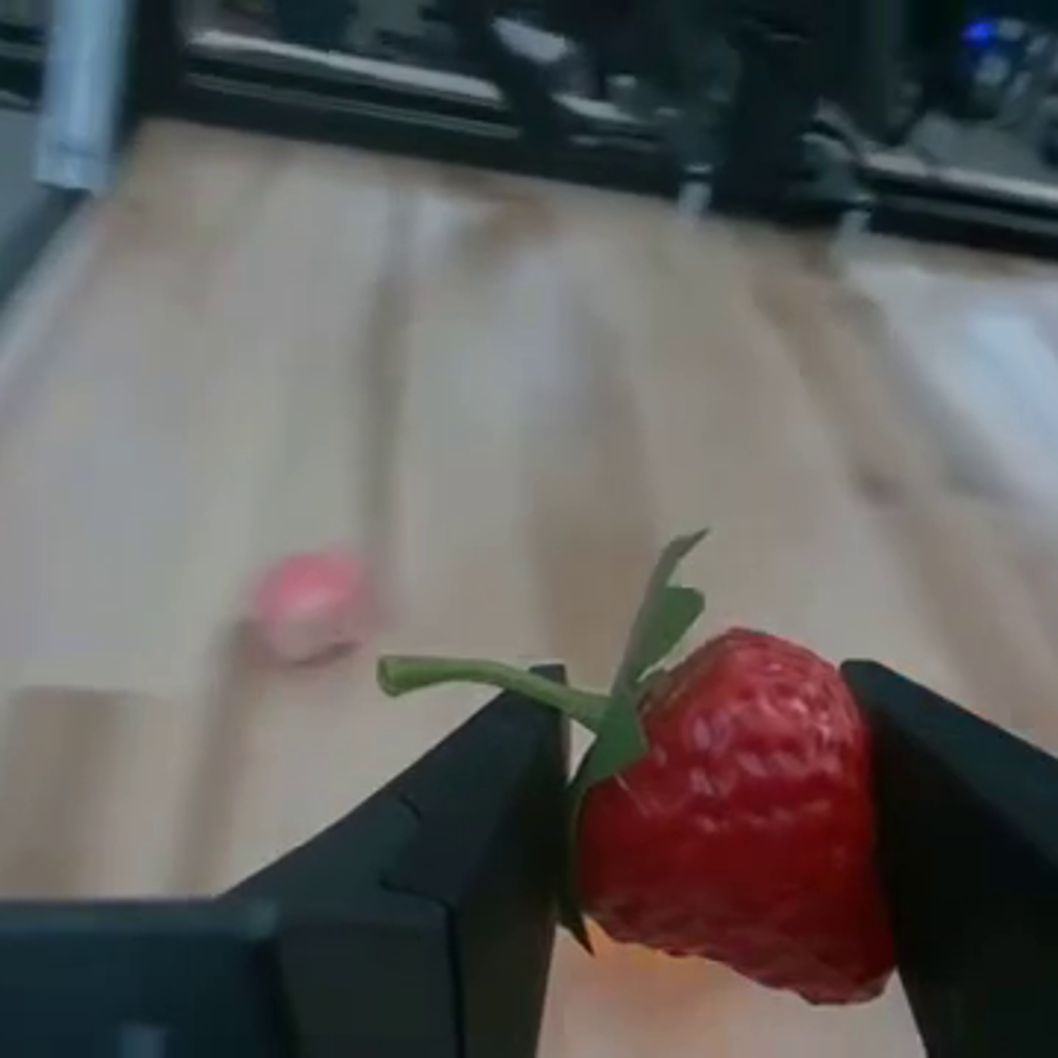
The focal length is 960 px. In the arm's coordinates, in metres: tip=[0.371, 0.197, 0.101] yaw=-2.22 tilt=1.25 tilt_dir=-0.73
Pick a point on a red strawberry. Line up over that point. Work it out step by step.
Red strawberry: at (733, 809)
Going straight down, the gripper lands at: (709, 699)
Gap right in the picture ≈ -0.002 m
Gap up in the picture ≈ -0.022 m
Picture right, in the arm's axes = (cos(yaw), sin(yaw)) = (cos(-2.22), sin(-2.22)) = (-0.605, -0.797)
Picture up, in the arm's axes = (-sin(yaw), cos(yaw)) = (0.797, -0.605)
Move = gap right × picture right + gap up × picture up = -0.002 × (-0.605, -0.797) + (-0.022) × (0.797, -0.605) = (-0.016, 0.015) m
New position = tip + move = (0.371, 0.197) + (-0.016, 0.015) = (0.355, 0.212) m
Length of the move = √((-0.016)² + 0.015²) = 0.022 m
Already lined up (within 0.02 m)? 0.022 ≥ 0.02, so no
